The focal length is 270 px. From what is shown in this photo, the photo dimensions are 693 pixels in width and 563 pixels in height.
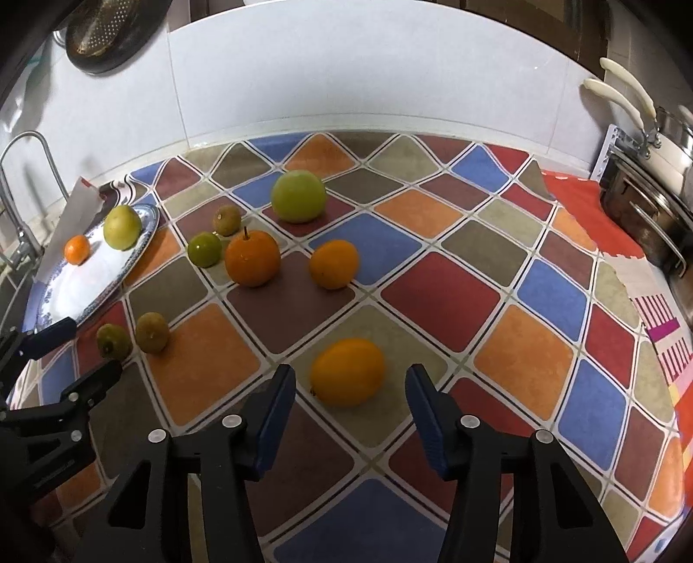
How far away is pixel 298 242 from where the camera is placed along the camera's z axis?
0.713 ft

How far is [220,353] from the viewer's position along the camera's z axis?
15.3 centimetres

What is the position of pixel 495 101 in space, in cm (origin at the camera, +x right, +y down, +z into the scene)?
(21.4, -28.9, 27.0)

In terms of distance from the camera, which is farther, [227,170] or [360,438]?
[227,170]

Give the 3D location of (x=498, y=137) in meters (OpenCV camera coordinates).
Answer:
(0.229, -0.247, 0.311)

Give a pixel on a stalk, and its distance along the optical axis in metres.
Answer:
(245, 234), 0.169 metres

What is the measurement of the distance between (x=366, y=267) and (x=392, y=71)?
0.280 m

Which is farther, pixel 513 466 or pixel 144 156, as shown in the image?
pixel 144 156

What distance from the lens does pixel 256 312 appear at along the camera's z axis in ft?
0.568

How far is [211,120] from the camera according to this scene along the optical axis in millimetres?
280

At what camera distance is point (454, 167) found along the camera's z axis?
31.0 centimetres

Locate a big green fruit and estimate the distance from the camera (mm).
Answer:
(298, 196), 210 mm

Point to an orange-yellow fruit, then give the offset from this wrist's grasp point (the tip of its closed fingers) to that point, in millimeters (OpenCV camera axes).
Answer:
[348,371], offset (-2, -2, -9)

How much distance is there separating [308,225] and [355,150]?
0.151m

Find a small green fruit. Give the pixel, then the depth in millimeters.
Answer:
[205,249], 189 millimeters

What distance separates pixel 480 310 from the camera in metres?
0.175

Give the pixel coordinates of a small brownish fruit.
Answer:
[226, 220]

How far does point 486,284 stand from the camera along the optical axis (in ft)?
0.621

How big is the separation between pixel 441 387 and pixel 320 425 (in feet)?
0.232

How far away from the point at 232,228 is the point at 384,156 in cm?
21.1

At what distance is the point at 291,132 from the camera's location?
29.9cm

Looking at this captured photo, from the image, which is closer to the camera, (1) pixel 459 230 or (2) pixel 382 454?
(2) pixel 382 454
